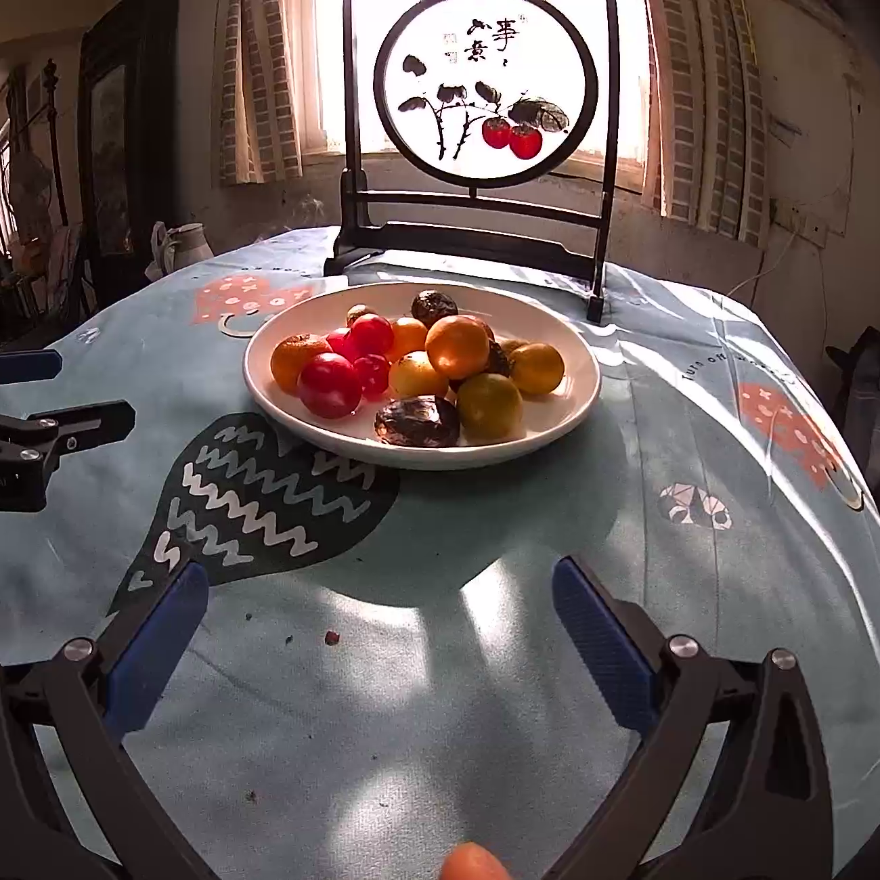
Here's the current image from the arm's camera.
Before I do anything, I need to know how wide the small red tomato at 329,386 is. Report lengths in cm.

4.0 cm

From the camera, how far is the small red tomato at 329,386 (cm)?

24.4 cm

